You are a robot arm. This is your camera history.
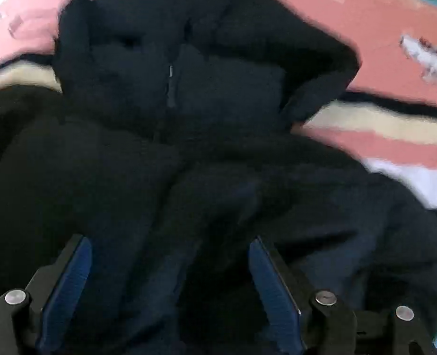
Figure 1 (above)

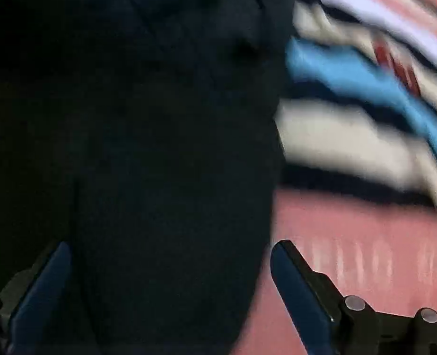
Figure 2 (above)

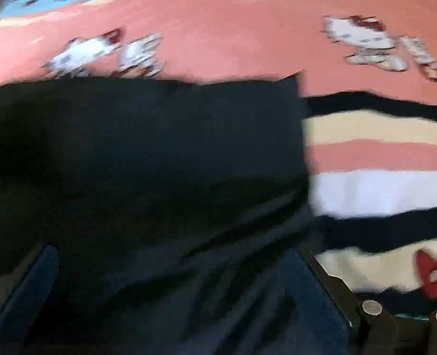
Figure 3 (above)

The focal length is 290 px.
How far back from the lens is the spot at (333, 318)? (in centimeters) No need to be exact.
8 cm.

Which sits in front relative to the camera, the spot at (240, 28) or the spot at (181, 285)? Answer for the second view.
The spot at (181, 285).

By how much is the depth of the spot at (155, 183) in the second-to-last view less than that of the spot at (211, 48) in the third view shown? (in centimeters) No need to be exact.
29 cm.

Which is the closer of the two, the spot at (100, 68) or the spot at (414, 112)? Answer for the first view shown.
The spot at (100, 68).

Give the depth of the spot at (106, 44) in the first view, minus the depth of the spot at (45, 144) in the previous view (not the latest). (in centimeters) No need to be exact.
9 cm.

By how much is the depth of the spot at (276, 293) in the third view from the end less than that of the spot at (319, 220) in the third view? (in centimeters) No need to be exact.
18 cm.

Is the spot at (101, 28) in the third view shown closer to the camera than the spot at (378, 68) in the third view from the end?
Nope.

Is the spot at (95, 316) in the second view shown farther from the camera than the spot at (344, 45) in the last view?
Nope.

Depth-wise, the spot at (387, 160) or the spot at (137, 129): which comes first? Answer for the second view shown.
The spot at (137, 129).

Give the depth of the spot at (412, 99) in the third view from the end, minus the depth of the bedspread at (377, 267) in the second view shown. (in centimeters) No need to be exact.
19 cm.

